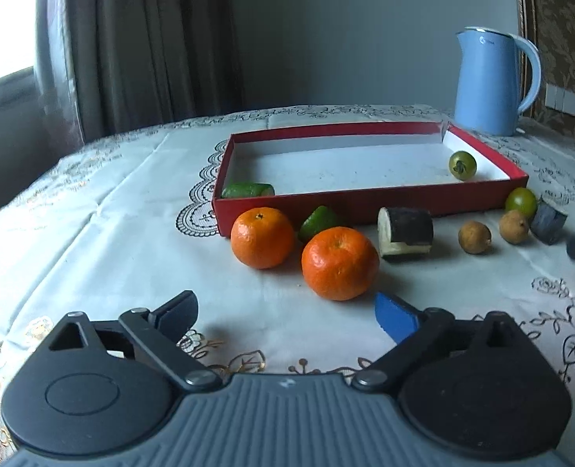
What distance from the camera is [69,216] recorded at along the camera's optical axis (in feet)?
0.92

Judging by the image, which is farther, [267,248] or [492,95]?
[492,95]

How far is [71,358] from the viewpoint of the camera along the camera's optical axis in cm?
5.7

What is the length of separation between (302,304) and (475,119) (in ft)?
1.83

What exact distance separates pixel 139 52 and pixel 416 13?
1.07 metres

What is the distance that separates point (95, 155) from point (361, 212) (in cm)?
52.8

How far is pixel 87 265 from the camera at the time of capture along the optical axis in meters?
0.20

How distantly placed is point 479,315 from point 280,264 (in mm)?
136

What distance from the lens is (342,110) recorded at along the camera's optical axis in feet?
1.93

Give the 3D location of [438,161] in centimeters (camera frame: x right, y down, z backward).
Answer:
(19.2, -9.0, -32.9)

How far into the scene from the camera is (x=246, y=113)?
610 millimetres

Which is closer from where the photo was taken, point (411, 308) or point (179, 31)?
point (411, 308)

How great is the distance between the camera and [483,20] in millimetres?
759

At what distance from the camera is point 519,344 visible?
6.5 centimetres

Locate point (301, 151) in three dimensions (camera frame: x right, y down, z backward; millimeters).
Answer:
(18, -106, -368)

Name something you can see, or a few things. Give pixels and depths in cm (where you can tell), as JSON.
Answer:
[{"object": "dark cut vegetable chunk", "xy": [406, 230], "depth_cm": 17.9}, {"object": "green tomato", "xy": [463, 165], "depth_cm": 27.1}, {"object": "red box", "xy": [374, 204], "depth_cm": 21.5}, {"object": "lace-patterned tablecloth", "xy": [99, 209]}, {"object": "green wedge", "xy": [319, 221], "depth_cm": 19.5}, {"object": "blue kettle", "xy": [490, 82], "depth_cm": 41.9}]

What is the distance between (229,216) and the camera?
0.21 metres
